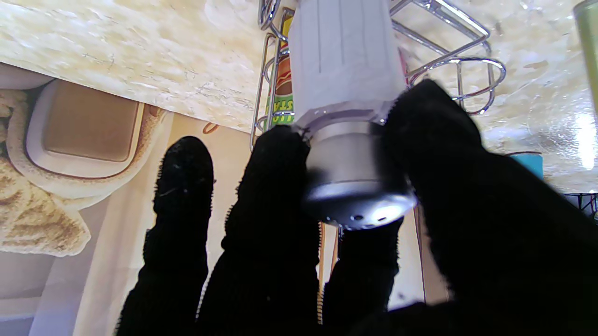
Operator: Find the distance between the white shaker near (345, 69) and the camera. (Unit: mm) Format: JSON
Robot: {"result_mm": 92}
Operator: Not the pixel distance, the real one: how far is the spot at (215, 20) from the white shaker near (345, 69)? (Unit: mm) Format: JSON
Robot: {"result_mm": 137}
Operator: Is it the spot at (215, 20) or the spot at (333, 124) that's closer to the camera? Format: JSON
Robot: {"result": "spot at (333, 124)"}
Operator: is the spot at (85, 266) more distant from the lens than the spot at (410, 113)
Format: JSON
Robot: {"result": true}
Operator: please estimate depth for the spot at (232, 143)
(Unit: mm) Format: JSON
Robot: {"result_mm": 426}
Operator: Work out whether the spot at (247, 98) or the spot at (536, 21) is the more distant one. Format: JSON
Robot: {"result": "spot at (247, 98)"}
